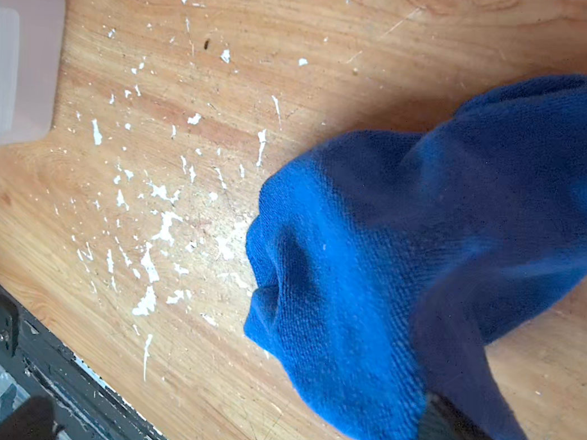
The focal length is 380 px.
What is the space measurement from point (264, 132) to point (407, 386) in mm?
154

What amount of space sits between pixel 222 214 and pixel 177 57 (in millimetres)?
102

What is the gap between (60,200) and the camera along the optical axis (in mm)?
327

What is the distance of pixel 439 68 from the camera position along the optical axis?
0.183 meters

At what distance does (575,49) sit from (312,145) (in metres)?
0.114

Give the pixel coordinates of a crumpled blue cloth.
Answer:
[437, 249]

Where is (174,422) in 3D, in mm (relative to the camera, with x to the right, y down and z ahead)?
(-107, 166, 329)

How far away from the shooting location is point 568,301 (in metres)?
0.188

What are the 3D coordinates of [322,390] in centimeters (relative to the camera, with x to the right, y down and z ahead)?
(0.8, 5.3, 13.2)

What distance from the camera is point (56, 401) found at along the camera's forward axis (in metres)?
0.411

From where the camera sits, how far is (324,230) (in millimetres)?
145

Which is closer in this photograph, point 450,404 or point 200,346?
point 450,404

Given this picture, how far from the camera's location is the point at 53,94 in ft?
0.934

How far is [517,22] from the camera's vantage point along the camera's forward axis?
0.168 metres

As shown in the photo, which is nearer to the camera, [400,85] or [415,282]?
[415,282]

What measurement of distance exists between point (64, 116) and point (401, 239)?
0.300 meters

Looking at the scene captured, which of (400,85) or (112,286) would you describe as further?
(112,286)

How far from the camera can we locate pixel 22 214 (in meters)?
0.361
